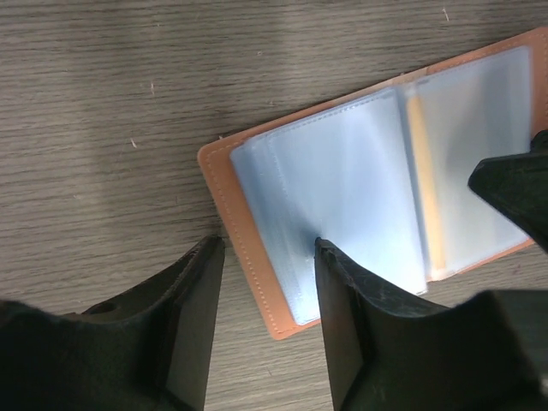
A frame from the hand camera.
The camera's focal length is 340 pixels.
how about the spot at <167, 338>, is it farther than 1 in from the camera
yes
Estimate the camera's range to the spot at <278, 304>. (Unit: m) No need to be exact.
0.16
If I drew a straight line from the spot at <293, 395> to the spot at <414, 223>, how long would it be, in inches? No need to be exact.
5
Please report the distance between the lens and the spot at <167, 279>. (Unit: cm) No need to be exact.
10
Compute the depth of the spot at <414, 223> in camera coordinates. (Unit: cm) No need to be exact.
16
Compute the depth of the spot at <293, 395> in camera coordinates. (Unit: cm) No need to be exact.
19
